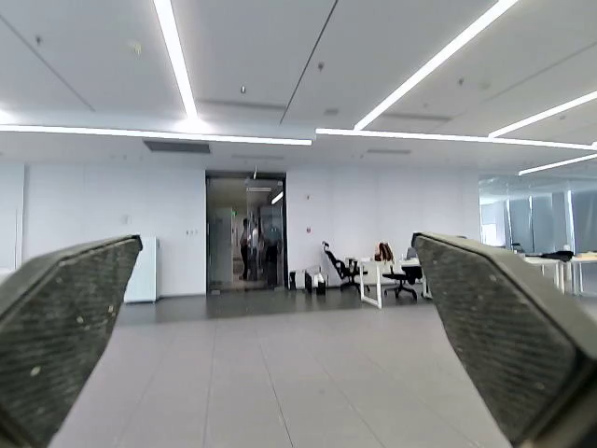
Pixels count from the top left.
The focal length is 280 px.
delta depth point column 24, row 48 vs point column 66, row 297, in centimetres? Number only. 184.8
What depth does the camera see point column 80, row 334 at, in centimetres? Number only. 6.6
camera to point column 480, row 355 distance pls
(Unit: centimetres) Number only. 6.3
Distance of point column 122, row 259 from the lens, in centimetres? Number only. 8.5
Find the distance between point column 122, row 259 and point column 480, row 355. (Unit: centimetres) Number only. 9.8
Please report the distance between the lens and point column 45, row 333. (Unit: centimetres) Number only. 5.5
